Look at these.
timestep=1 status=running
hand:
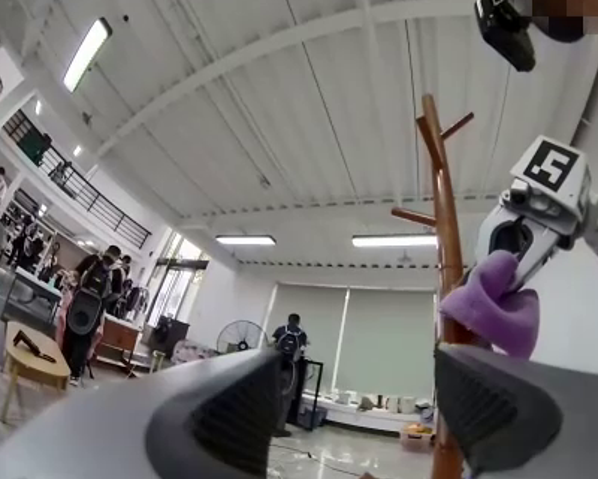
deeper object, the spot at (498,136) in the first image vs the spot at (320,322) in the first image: The spot at (320,322) in the first image.
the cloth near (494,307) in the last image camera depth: 15 centimetres.
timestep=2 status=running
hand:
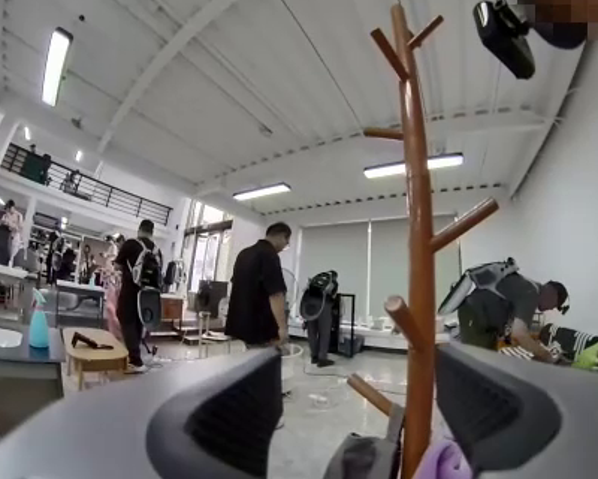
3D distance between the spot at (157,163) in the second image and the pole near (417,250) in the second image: 441 centimetres.
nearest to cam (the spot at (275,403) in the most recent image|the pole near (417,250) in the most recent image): The spot at (275,403) in the most recent image.
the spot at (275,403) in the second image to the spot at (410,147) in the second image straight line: 31 centimetres.
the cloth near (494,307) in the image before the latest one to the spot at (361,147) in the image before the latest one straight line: 199 centimetres.
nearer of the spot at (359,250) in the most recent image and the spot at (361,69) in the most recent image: The spot at (361,69) in the most recent image.
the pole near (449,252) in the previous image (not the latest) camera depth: 24 centimetres.
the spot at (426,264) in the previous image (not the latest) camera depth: 342 centimetres.
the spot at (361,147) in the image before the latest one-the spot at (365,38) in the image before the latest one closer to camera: The spot at (365,38) in the image before the latest one.
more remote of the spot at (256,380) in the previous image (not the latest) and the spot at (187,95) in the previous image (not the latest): The spot at (187,95) in the previous image (not the latest).
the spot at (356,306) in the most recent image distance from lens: 403 centimetres.
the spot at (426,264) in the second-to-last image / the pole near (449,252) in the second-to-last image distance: 377 centimetres.
